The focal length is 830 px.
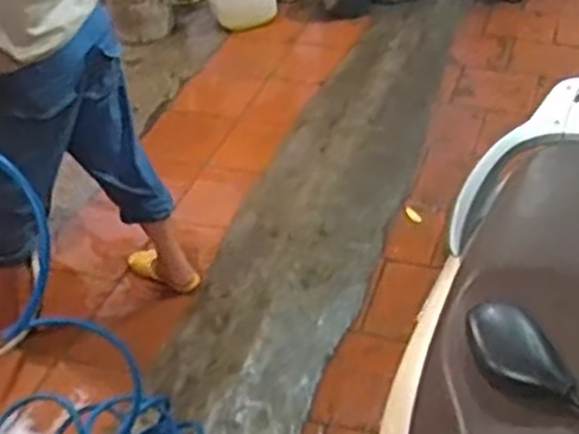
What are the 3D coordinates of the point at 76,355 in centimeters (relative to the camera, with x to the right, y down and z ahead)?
(-56.3, 36.7, 223.7)

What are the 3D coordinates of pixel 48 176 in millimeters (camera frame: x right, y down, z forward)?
(-584, -100, 2045)

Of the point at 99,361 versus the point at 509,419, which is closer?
the point at 509,419

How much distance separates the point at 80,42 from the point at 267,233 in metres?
0.851

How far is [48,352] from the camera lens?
2.239 m

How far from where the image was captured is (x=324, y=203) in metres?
2.444

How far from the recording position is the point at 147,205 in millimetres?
2162

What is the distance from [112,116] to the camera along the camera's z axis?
2.042 meters

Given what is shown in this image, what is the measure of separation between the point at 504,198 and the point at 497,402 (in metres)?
0.380

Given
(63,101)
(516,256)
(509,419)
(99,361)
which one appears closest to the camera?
(509,419)

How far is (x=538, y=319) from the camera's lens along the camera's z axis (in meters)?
1.056

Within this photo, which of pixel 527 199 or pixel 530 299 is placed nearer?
pixel 530 299

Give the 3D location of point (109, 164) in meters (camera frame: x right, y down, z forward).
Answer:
(-0.442, -0.131, 2.073)

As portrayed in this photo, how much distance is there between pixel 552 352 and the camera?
99.1 centimetres

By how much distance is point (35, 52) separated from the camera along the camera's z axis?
1.754m

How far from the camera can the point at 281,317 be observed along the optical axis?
2.155 metres

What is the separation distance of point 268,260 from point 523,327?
4.508ft

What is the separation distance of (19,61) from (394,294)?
3.620 feet

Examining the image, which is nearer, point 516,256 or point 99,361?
point 516,256

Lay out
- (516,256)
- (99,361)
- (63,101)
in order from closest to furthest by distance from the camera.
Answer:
(516,256)
(63,101)
(99,361)

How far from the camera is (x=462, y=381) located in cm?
102.1

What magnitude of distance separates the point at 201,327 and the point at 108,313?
16.80 inches

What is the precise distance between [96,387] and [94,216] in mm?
727
